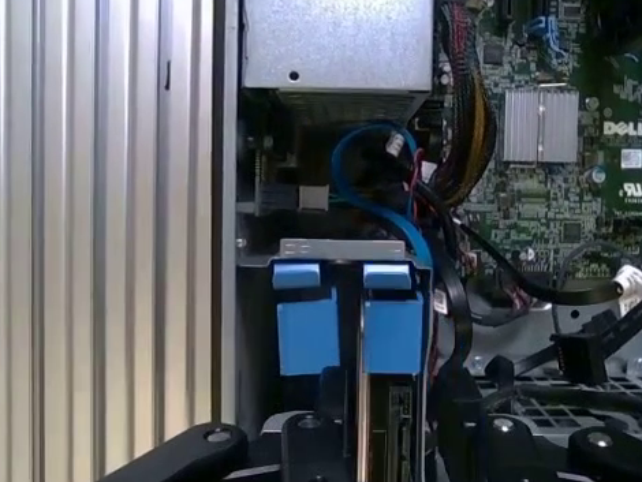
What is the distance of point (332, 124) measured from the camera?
245mm

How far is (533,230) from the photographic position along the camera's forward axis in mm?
318

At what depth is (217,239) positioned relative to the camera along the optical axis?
0.584ft

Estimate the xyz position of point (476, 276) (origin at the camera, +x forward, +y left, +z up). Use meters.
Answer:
(0.324, -0.094, -0.021)

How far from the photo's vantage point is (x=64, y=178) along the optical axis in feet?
1.139

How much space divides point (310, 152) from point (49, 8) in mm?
213

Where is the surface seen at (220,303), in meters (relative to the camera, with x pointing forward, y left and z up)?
(0.180, 0.033, -0.020)

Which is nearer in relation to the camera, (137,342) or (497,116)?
(497,116)

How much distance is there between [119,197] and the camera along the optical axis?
347 mm

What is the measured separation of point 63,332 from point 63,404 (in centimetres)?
4.7

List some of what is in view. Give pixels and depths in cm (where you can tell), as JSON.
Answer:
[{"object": "disk", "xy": [395, 449], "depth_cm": 19.9}, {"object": "blue wire", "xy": [338, 167]}]

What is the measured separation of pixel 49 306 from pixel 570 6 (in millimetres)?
370

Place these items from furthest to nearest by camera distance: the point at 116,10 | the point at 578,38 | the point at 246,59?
1. the point at 116,10
2. the point at 578,38
3. the point at 246,59

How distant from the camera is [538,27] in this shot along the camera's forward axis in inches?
11.62

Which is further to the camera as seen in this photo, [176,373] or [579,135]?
[176,373]

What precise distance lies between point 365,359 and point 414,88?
0.095 metres

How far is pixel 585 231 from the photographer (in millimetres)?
317

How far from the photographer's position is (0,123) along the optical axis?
346 millimetres
